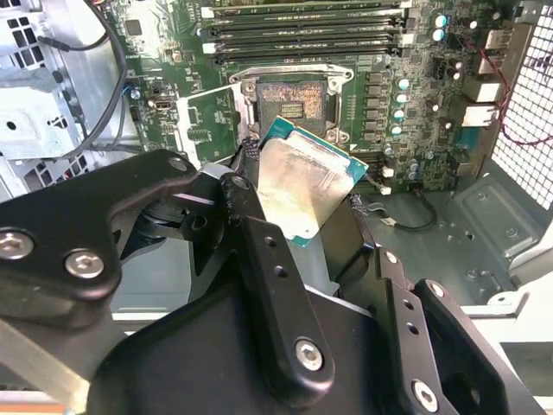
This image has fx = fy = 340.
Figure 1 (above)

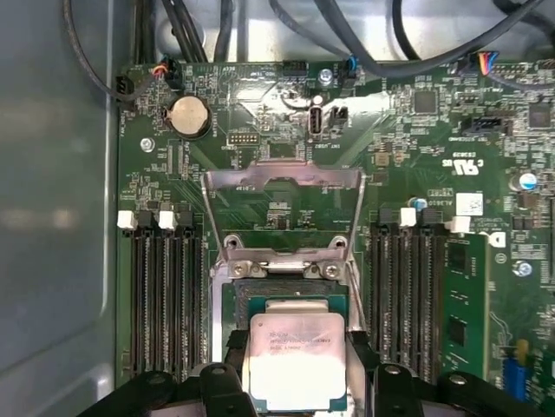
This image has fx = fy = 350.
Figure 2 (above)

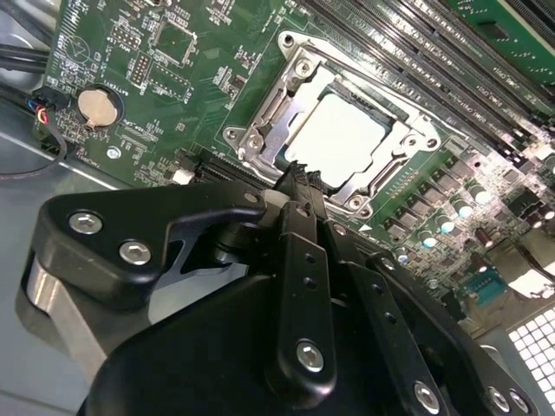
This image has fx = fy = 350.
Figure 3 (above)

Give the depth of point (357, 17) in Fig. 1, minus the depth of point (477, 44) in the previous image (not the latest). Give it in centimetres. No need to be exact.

9

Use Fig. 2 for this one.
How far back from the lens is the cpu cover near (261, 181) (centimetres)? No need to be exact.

18

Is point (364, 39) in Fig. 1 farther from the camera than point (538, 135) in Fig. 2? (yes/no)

Yes

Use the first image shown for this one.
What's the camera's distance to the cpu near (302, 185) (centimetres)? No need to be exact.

14

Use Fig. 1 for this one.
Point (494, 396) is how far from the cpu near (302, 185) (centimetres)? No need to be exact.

9

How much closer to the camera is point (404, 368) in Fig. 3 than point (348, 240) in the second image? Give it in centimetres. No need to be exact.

11

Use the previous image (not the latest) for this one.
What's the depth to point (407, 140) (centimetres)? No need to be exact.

18

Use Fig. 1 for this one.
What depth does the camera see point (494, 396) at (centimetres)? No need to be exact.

8

